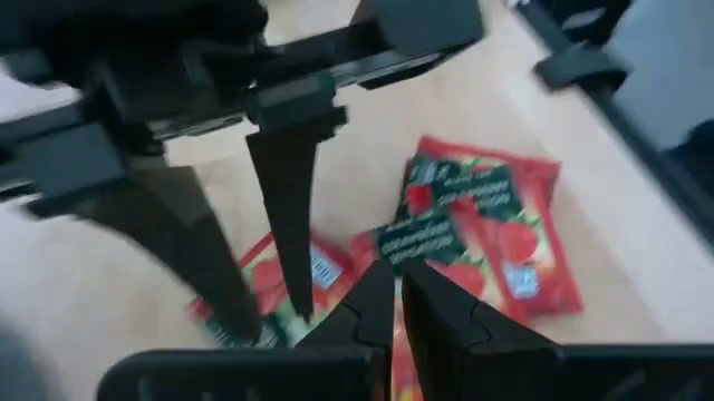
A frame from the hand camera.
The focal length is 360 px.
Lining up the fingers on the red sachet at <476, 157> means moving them 1.9 in to the right and 0.6 in up.
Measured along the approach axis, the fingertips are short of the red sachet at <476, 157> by 3.4 in.
